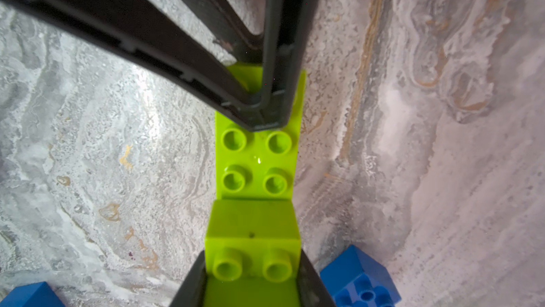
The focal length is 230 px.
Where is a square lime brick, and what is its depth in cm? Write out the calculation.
Position in the image: (253, 236)
Edges: (205, 240), (300, 241)
Size in the image = √((300 - 205)² + (241 - 240)²) = 95 px
True size ≈ 3.2 cm
Depth = focal length × true size / size in the image = 230 × 3.2 / 95 = 7.7 cm
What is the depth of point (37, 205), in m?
0.156
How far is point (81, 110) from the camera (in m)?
0.130
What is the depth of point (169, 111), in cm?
12.7
